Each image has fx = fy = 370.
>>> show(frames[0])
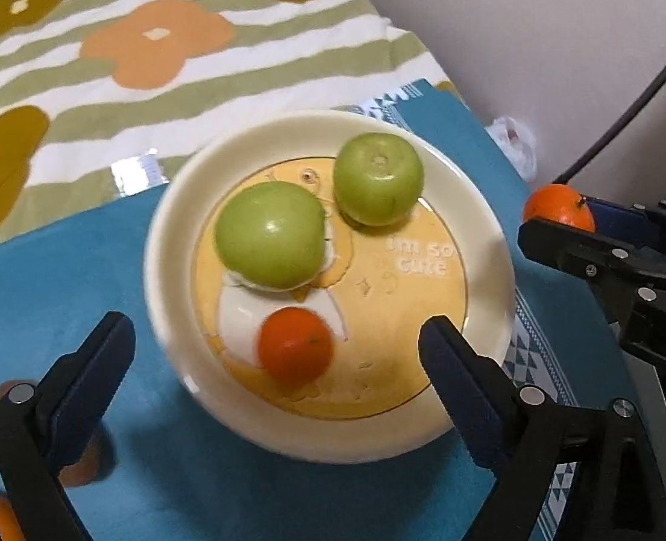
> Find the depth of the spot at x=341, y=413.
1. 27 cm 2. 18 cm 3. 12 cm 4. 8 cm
2
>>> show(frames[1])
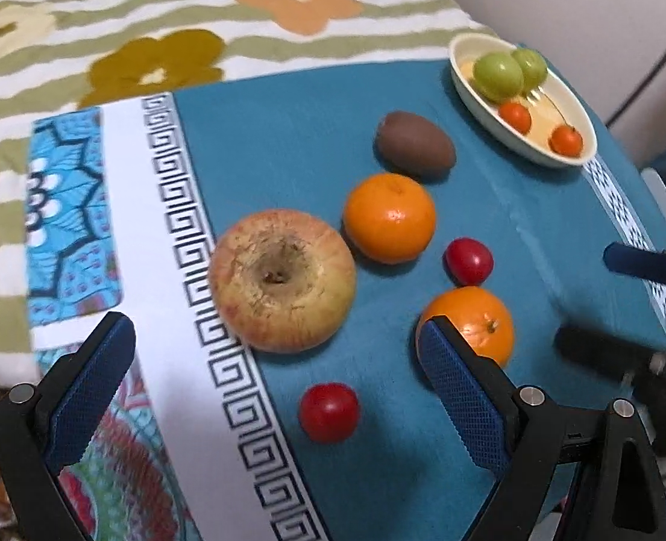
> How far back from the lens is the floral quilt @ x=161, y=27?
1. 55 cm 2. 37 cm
1
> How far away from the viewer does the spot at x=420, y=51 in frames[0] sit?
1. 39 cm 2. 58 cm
2
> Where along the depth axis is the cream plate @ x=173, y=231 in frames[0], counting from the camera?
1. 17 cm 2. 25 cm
1
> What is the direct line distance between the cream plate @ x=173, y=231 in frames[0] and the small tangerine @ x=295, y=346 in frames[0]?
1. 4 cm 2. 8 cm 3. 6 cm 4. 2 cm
2
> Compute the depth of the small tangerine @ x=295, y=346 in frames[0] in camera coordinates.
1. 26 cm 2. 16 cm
2
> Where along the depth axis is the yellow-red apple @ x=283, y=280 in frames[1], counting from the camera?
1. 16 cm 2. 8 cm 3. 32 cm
1
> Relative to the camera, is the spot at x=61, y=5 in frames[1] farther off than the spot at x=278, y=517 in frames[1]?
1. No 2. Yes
2
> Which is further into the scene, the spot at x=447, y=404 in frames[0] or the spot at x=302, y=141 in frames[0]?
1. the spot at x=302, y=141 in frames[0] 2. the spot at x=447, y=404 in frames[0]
1
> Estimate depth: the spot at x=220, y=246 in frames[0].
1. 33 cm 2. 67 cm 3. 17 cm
3
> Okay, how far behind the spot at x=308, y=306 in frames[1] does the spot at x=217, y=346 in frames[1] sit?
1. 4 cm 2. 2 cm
1
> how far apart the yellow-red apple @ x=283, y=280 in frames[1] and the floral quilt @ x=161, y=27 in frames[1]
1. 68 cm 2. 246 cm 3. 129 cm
1
